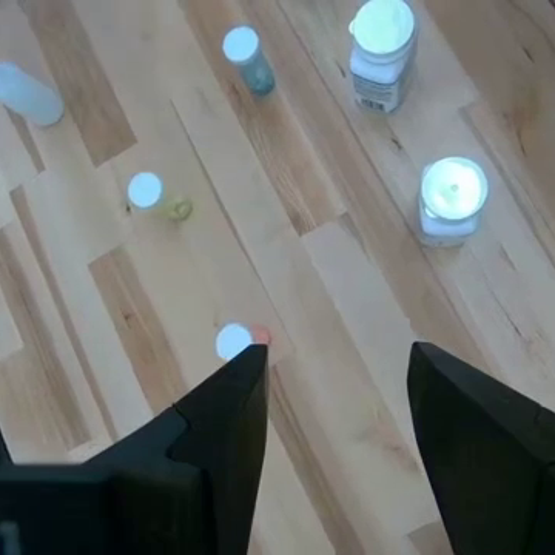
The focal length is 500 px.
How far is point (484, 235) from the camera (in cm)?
37.7
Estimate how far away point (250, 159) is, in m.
0.419
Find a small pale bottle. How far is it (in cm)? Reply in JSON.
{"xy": [28, 97], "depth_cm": 42.1}
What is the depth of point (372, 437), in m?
0.383
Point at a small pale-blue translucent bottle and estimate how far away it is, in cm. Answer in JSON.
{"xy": [241, 47], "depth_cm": 36.1}
